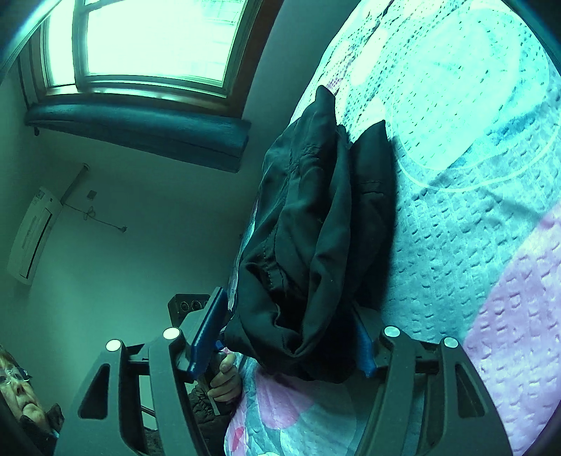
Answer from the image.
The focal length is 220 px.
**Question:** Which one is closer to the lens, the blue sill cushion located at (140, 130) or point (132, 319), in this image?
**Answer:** The blue sill cushion located at (140, 130) is in front.

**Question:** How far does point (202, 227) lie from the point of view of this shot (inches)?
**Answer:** It's 58 inches away.

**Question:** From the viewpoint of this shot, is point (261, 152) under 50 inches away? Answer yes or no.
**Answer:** Yes.

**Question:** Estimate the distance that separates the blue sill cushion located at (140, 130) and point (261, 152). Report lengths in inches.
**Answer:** My estimate is 24 inches.

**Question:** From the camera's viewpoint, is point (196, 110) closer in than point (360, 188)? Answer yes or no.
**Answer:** No.

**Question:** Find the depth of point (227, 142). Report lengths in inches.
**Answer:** 33 inches, roughly.

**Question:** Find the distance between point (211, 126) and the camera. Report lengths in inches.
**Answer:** 31 inches from the camera.

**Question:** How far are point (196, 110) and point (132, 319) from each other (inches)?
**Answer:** 49 inches

